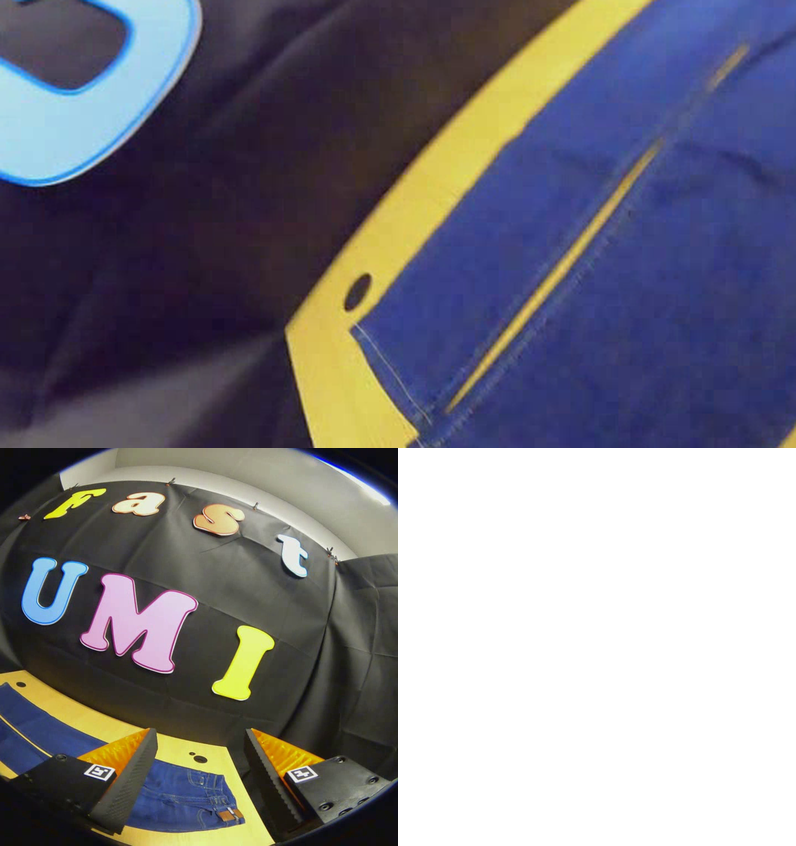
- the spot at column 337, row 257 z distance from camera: 675 mm
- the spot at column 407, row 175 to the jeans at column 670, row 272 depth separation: 430 mm
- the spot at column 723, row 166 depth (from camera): 256 mm
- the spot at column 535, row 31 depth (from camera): 671 mm
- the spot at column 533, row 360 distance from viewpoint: 275 mm
